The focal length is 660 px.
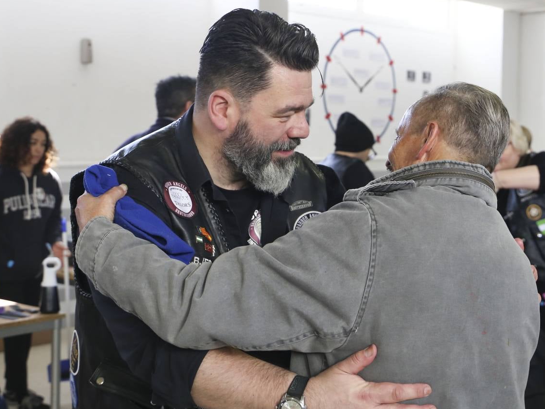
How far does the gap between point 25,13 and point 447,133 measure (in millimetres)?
4642

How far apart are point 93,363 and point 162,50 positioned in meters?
4.66

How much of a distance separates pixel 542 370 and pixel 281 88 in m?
1.71

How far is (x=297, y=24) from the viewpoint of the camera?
1644 millimetres

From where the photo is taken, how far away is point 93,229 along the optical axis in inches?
50.6

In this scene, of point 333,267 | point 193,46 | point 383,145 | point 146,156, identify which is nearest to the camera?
point 333,267

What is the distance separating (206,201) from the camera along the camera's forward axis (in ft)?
5.21

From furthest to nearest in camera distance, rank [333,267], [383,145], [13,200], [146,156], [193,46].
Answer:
[383,145] → [193,46] → [13,200] → [146,156] → [333,267]

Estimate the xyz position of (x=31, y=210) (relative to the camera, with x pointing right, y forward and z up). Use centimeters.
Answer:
(-154, 420, -4)

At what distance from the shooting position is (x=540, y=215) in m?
3.26

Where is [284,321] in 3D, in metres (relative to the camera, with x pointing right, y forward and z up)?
(0.02, 1.18, -0.21)

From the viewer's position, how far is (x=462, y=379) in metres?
1.19

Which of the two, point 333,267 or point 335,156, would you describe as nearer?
point 333,267

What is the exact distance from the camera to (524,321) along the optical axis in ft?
4.05

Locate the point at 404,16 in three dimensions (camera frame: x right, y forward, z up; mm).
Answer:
(1509, 7613, 2149)

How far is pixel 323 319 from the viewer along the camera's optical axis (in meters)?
1.16

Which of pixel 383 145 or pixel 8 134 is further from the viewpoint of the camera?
pixel 383 145

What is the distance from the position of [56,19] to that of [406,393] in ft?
16.1

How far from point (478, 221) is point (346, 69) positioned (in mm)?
6012

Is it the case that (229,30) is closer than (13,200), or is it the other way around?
(229,30)

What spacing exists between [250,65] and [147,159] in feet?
1.08

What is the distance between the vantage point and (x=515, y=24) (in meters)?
7.36

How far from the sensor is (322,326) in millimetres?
1167
